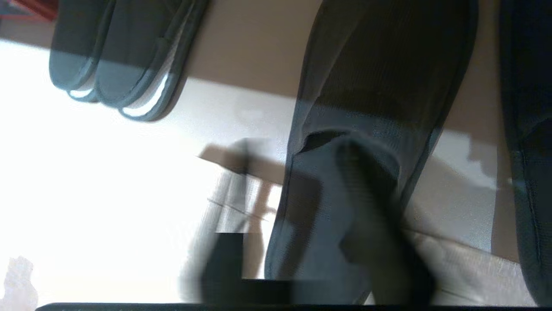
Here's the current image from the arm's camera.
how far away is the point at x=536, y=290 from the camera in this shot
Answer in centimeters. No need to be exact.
approx. 16 centimeters
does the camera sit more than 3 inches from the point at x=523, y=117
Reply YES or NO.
YES
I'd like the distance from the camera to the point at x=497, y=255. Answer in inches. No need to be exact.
approx. 7 inches
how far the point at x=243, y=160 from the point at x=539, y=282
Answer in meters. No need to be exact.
approx. 0.21 meters
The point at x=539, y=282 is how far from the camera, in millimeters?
approx. 156 millimeters
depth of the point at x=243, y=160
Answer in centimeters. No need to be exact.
approx. 23 centimeters
